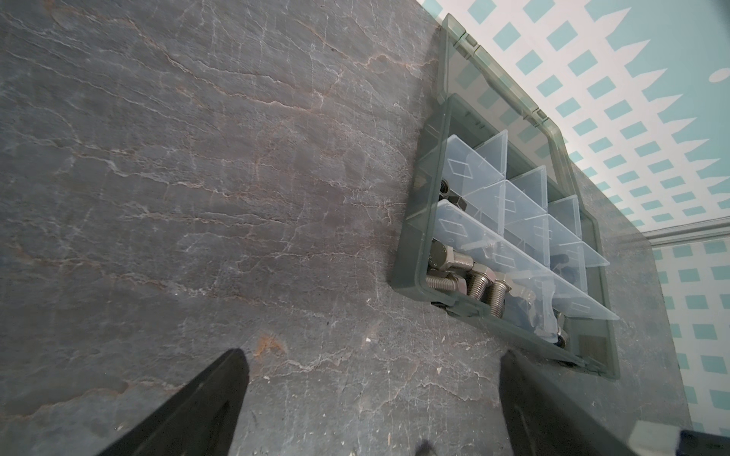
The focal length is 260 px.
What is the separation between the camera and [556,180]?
0.444m

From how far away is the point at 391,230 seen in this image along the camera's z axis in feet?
0.784

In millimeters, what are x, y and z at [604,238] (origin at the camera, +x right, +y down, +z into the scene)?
(463, 33, 501)

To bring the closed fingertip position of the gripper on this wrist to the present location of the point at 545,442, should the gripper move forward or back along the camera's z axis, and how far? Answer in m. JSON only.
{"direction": "back", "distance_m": 0.027}

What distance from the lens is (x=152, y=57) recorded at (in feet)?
0.573

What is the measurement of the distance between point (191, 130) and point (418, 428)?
0.268 m

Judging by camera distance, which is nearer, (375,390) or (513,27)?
(375,390)

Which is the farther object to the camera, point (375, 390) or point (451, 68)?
point (451, 68)

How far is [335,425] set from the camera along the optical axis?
0.173 meters

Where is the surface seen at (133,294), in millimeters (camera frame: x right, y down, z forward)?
(-130, 38, 139)

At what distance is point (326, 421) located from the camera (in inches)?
6.71

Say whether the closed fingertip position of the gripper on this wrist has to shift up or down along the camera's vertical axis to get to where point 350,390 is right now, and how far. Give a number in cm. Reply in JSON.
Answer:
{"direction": "down", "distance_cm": 6.4}

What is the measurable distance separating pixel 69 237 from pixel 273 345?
12.1 centimetres

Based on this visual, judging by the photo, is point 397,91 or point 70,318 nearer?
point 70,318

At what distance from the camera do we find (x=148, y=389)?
0.133 meters

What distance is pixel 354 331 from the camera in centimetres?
19.6

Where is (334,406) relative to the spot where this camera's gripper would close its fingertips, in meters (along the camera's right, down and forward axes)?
(-0.024, 0.069, 0.081)

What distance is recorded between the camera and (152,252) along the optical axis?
148mm

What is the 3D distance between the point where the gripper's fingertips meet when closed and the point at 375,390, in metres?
0.120

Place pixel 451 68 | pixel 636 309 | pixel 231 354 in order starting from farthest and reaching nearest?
pixel 636 309
pixel 451 68
pixel 231 354

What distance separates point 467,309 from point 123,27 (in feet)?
1.013

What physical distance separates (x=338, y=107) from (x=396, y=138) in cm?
6.9

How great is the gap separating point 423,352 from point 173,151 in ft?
0.780

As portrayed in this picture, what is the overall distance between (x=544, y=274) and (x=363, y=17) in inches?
12.97

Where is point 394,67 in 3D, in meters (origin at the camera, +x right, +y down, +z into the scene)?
(0.030, -0.170, 0.304)

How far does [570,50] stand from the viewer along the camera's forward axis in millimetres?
405

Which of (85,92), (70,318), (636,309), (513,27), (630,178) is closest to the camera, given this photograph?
(70,318)
